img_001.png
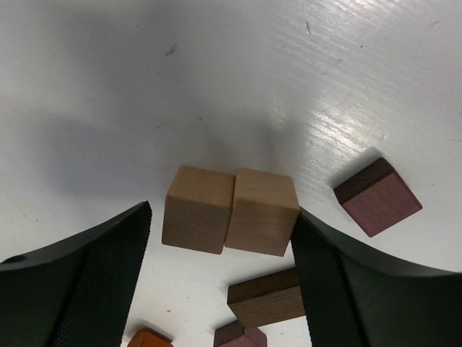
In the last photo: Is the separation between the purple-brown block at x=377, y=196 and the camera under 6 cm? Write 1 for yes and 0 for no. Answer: 0
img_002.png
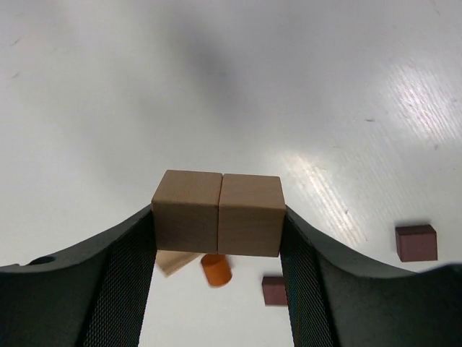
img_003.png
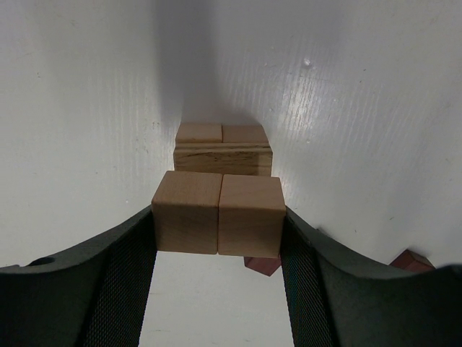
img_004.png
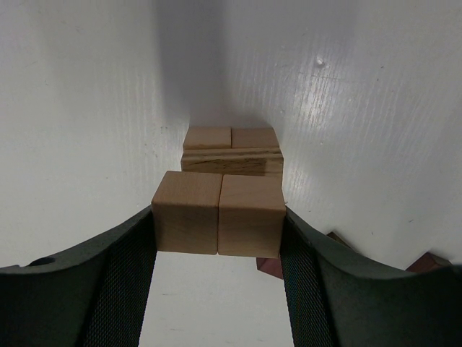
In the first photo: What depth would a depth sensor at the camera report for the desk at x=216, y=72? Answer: about 12.5 cm
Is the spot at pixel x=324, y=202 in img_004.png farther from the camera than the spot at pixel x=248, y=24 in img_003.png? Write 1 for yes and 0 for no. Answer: 1
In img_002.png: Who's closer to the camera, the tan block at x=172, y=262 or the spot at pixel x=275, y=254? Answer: the spot at pixel x=275, y=254
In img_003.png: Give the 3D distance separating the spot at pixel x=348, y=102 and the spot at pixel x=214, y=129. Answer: about 9.6 cm
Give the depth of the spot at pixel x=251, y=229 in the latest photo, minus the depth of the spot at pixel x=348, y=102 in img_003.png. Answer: -6.9 cm
